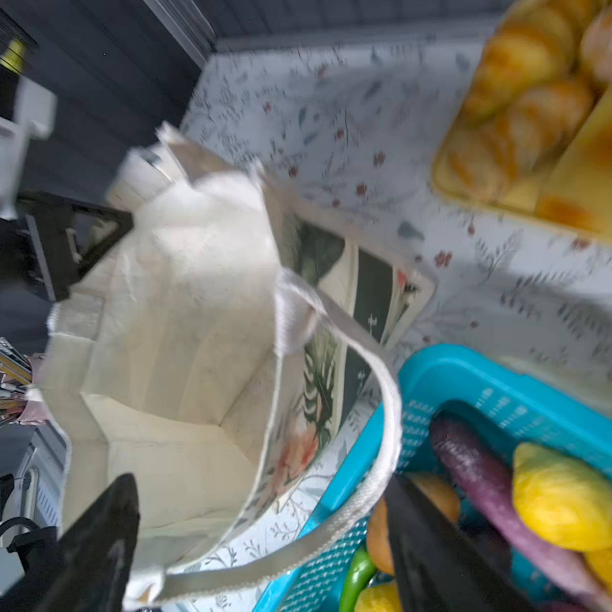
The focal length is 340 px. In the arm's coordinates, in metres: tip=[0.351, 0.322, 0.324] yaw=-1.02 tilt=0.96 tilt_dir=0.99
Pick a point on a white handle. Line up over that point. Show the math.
White handle: pixel (154, 587)
Going straight down, the gripper lands at: (415, 456)
Gap right in the picture ≈ -0.081 m
Gap up in the picture ≈ -0.043 m
Picture right, in the arm's axes = (cos(yaw), sin(yaw)) = (cos(-1.02), sin(-1.02)) = (0.523, -0.852)
Picture up, in the arm's axes = (-sin(yaw), cos(yaw)) = (0.852, 0.523)
Move = gap right * picture right + gap up * picture up = -0.081 * (0.523, -0.852) + (-0.043) * (0.852, 0.523) = (-0.079, 0.047) m
New position = tip + move = (0.351, 0.322) + (-0.079, 0.047) = (0.272, 0.369) m
Length of the move = sqrt((-0.079)^2 + 0.047^2) = 0.092 m
Already lined up (within 0.02 m)? 0.092 >= 0.02, so no
